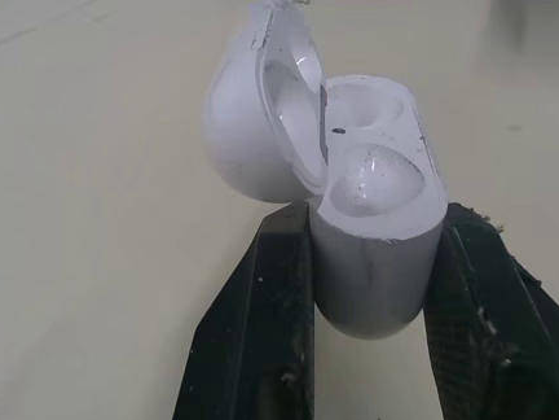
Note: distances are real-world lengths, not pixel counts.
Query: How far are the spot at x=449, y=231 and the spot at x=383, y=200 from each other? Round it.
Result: about 1 cm
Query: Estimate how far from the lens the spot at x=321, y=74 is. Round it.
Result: about 9 cm
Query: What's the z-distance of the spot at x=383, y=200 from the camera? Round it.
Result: about 7 cm
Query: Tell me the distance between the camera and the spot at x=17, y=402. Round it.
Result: about 13 cm
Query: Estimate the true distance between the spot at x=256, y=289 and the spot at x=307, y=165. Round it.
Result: about 2 cm
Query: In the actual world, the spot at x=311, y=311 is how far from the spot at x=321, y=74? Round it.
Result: about 5 cm
